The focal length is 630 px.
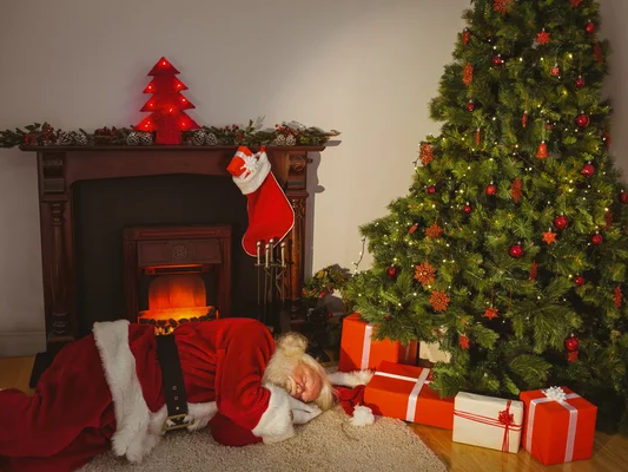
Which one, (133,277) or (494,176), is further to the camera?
(133,277)

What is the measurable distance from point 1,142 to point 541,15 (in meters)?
2.72

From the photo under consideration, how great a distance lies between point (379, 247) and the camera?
10.9ft

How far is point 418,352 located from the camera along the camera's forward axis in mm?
3489

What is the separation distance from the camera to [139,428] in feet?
8.17

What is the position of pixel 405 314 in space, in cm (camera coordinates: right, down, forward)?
(45, 39, 312)

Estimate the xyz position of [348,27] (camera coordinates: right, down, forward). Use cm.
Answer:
(21, -128, 388)

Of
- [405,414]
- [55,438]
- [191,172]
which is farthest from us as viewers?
[191,172]

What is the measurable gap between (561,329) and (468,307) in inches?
16.8

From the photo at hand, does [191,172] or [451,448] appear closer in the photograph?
[451,448]

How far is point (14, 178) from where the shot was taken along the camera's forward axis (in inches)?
138

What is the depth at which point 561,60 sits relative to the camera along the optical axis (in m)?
2.81

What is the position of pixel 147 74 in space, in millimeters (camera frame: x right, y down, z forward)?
(-917, -888, 3511)

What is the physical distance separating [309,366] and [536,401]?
97cm

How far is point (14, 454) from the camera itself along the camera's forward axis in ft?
7.52

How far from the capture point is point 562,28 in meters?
2.85

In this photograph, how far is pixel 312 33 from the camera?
12.6ft

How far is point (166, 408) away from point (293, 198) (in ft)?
5.10

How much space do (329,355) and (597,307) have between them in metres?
1.50

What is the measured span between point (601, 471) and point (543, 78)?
1.71 metres

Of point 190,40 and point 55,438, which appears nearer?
point 55,438

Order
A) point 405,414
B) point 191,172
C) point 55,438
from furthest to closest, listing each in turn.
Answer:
point 191,172 → point 405,414 → point 55,438

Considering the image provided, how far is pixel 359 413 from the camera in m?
2.82
